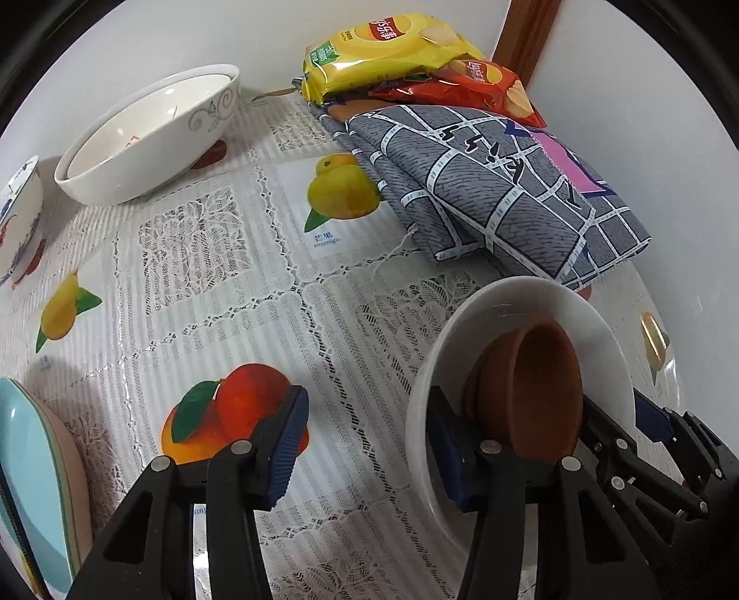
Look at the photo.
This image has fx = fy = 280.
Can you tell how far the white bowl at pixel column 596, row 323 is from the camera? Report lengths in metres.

0.107 m.

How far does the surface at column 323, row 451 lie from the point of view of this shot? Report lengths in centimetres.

12.7 cm.

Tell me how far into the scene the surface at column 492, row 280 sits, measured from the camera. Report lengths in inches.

6.7 in.

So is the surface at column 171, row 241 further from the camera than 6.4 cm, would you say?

Yes.

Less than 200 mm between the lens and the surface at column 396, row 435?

Yes.

